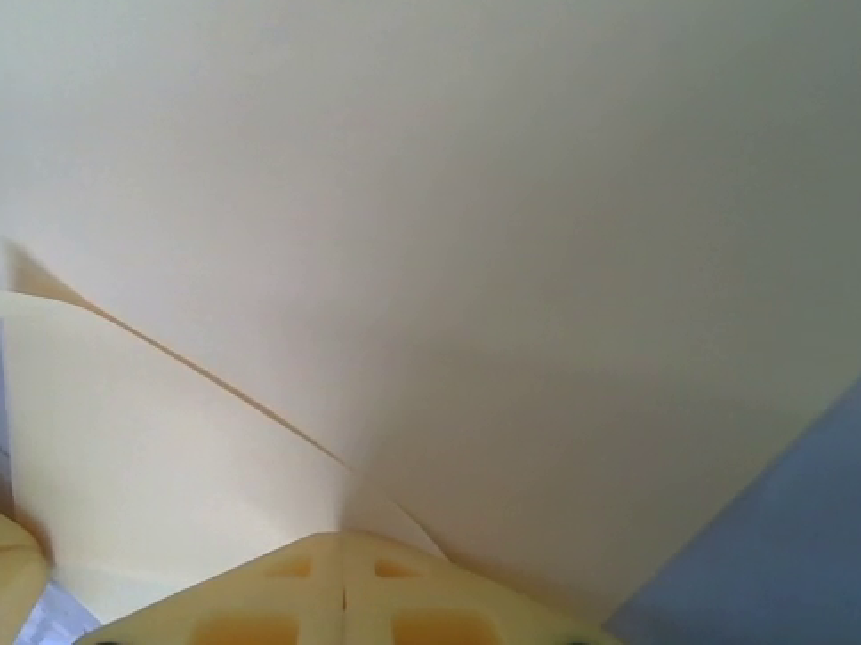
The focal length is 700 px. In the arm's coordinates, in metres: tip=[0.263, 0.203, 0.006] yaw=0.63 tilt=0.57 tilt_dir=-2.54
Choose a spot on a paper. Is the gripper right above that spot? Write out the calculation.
Paper: at (513, 173)
Where the gripper would land: (352, 566)
Error right in the image ≈ 0.016 m
Error up in the image ≈ 0.056 m
Image right, in the arm's axes = (cos(yaw), sin(yaw)) = (cos(0.63), sin(0.63)) = (0.808, 0.589)
Image up, in the arm's axes = (-sin(yaw), cos(yaw)) = (-0.589, 0.808)
Move = error right * image right + error up * image up = 0.016 * (0.808, 0.589) + 0.056 * (-0.589, 0.808) = (-0.020, 0.055) m
Target = tip + move = (0.263, 0.203) + (-0.020, 0.055) = (0.243, 0.258) m
Length of the move = sqrt((-0.020)^2 + 0.055^2) = 0.059 m
Lined up (within 0.02 m)? 0.059 >= 0.02, so no
